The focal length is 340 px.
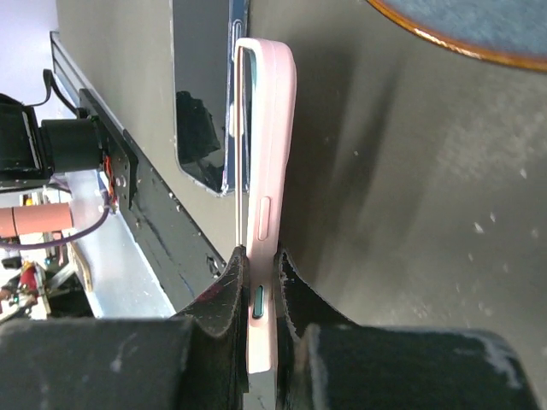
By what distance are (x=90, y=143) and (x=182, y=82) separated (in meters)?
0.224

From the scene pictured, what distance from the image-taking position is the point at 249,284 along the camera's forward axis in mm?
99

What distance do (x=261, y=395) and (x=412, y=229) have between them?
17.8 centimetres

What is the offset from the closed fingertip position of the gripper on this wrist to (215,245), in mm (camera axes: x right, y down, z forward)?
(-41, 9, 109)

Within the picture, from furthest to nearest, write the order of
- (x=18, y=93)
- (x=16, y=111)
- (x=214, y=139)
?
(x=18, y=93), (x=16, y=111), (x=214, y=139)

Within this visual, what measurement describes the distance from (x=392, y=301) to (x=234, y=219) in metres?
0.120

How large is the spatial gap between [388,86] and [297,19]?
2.29 inches

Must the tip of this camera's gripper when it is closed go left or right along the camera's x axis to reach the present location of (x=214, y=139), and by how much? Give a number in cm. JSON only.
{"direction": "left", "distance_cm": 3.3}

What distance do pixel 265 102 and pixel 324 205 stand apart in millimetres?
73

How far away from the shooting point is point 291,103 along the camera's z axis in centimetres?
10.4

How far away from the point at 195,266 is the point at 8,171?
0.220 meters

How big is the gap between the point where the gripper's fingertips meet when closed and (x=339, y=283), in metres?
0.043

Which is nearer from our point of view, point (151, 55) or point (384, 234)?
point (384, 234)

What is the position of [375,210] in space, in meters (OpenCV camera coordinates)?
(0.043, 0.001, 0.140)

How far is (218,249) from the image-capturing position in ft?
0.838

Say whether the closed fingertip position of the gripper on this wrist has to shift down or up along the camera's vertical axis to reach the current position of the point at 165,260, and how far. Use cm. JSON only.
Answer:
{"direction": "down", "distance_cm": 3.3}

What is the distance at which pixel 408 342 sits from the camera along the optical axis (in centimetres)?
3.4

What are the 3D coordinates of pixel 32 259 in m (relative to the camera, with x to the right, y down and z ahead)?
(-1.904, 0.407, 2.620)

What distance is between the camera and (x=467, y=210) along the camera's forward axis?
0.112 meters

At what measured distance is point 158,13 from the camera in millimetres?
254

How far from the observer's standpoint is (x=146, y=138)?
325mm

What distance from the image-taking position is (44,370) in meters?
0.031

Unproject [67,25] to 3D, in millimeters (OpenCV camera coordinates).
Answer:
(-295, -262, 475)

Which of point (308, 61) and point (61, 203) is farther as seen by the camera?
point (61, 203)

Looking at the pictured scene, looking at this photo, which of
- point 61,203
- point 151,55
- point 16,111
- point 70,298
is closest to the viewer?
point 151,55

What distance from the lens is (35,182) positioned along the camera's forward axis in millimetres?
359

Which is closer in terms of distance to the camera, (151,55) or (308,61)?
(308,61)
